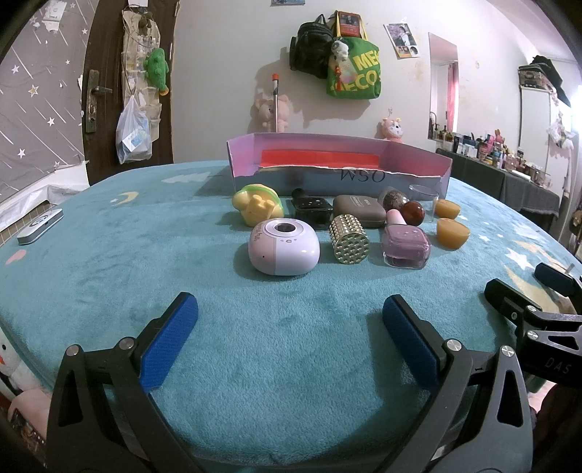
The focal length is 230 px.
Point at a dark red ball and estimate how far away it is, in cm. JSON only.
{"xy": [413, 212], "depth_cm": 19.8}
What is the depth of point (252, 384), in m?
0.075
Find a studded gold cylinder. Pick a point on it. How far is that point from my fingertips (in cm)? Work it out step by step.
Where the fingertips would meet: pixel (288, 291), depth ≈ 13.1 cm
Studded gold cylinder: pixel (350, 242), depth ≈ 14.6 cm
Ahead = object depth − fingertip depth = 14.6 − 13.1 = 1.5 cm
Right of the fingertips ≈ 4.1 cm
Down from the fingertips ≈ -2.8 cm
Total distance = √(ahead² + right² + down²) = √(1.5² + 4.1² + (-2.8)²) = 5.2 cm
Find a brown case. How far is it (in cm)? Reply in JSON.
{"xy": [366, 209], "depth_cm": 19.8}
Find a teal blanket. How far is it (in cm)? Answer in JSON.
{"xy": [287, 372], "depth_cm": 8.1}
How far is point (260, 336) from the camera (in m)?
0.098
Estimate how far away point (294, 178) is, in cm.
25.4
